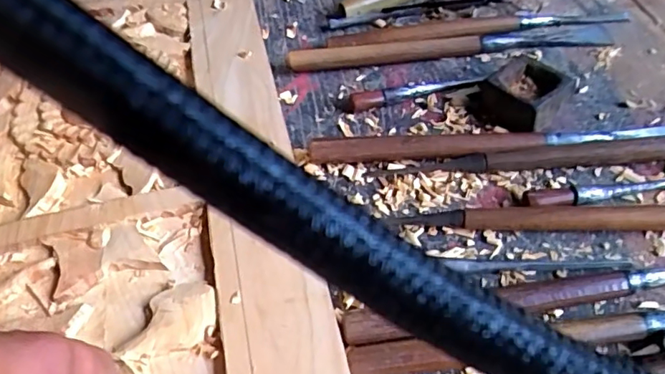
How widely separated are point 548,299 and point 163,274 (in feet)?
0.66

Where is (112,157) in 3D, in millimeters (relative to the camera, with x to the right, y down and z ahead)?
(-132, -18, 326)

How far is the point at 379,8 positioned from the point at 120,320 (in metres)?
0.34

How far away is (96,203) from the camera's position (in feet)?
1.00

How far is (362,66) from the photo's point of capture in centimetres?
44.3

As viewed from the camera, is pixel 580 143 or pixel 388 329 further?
pixel 580 143

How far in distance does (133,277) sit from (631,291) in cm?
26.2

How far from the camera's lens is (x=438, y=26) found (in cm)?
44.1

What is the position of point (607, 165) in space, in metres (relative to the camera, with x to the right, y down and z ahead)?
(0.177, -0.014, 0.348)

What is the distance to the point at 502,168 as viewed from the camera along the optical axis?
0.35m

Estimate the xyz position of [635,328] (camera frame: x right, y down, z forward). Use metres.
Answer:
(0.153, 0.071, 0.273)

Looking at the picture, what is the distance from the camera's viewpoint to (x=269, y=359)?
0.23 meters

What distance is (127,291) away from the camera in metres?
0.27

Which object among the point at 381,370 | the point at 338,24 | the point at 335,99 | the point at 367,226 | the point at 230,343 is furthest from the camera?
the point at 338,24

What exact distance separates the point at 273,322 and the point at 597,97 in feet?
0.95

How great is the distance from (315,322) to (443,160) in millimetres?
170

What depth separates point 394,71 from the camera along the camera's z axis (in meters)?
0.44

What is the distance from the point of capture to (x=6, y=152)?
1.109 feet

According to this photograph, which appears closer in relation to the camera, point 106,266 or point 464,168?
point 106,266

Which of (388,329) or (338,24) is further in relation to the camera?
(338,24)

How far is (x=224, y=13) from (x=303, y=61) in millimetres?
72

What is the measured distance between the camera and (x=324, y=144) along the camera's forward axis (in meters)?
0.37

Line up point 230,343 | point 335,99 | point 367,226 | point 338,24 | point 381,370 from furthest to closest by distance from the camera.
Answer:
point 338,24
point 335,99
point 367,226
point 381,370
point 230,343
